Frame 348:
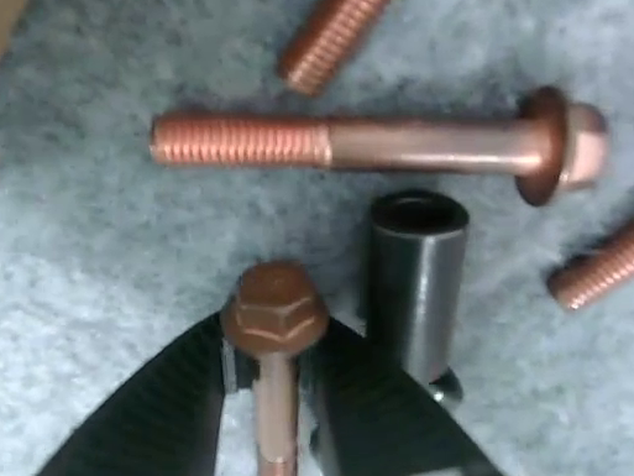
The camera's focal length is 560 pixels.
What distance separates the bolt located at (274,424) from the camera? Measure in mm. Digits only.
108
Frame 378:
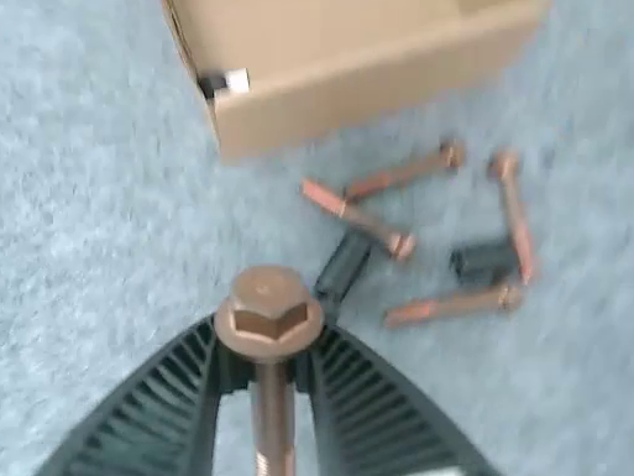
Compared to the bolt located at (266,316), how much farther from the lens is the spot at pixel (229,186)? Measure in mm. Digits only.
212
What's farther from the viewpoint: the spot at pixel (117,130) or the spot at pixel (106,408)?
spot at pixel (117,130)
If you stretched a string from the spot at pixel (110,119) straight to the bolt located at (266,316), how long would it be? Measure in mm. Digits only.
262
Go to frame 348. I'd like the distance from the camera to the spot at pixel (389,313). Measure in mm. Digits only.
105
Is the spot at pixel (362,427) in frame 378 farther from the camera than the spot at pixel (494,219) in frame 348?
no
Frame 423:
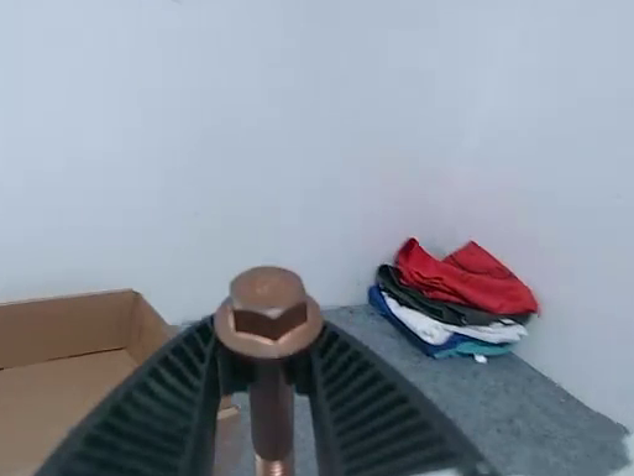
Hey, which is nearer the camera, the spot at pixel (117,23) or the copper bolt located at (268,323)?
copper bolt located at (268,323)
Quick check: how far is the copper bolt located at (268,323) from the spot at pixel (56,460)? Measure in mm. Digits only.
46
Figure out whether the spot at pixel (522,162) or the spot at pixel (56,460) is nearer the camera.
spot at pixel (56,460)
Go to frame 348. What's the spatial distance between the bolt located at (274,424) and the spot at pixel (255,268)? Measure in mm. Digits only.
32
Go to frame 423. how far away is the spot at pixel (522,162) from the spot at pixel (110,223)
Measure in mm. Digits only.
528
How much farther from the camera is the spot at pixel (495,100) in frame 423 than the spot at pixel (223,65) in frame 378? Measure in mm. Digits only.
429
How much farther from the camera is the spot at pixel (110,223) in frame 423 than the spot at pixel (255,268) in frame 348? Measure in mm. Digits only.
429
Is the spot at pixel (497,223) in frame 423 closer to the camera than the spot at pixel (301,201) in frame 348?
no
